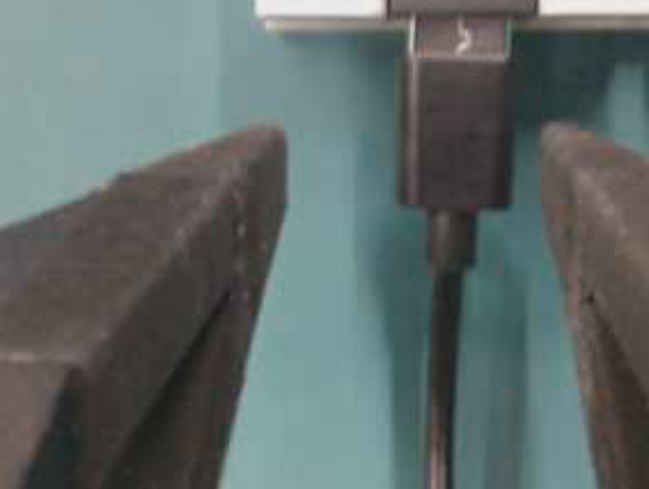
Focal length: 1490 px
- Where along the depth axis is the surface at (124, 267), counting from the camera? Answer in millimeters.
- 105mm.
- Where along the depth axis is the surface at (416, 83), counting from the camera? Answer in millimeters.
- 166mm.
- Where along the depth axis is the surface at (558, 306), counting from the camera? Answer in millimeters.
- 184mm.
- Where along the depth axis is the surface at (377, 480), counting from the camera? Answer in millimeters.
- 187mm.
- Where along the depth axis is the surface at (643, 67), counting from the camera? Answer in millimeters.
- 182mm.
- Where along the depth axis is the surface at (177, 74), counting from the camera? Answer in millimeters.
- 187mm.
